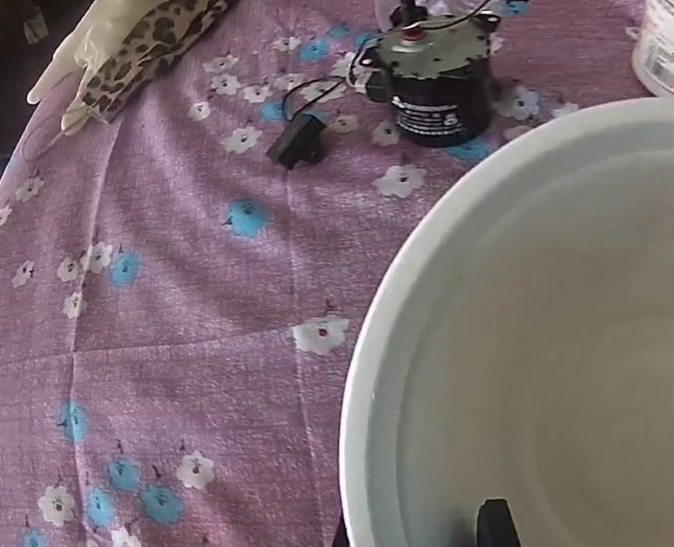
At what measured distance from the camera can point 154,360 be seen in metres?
0.281

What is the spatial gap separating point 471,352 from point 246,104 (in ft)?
0.980

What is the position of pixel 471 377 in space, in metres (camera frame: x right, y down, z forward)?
(0.033, 0.025, 0.123)

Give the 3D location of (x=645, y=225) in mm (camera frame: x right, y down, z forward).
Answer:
(76, -15, 114)

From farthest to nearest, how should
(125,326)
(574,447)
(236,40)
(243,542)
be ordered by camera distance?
(236,40) > (125,326) > (243,542) > (574,447)

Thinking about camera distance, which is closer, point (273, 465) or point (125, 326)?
point (273, 465)

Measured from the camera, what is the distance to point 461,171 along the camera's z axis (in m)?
0.286

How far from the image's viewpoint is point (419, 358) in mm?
112

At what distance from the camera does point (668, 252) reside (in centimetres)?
11.7

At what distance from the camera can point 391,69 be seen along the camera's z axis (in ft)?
0.891

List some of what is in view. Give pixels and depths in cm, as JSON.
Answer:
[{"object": "leopard-print cloth", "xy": [159, 39], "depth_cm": 42.1}, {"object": "table", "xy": [159, 335], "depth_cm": 28.8}, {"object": "white bowl", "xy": [648, 402], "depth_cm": 12.6}, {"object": "black motor", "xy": [434, 87], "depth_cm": 26.7}]

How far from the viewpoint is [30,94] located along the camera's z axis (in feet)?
1.559

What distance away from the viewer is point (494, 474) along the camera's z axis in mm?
126

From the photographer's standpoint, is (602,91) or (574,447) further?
(602,91)

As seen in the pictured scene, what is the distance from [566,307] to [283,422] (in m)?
0.157

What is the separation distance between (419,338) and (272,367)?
161mm

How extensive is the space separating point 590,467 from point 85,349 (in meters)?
0.290

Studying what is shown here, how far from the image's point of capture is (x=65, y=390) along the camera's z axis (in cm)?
29.0
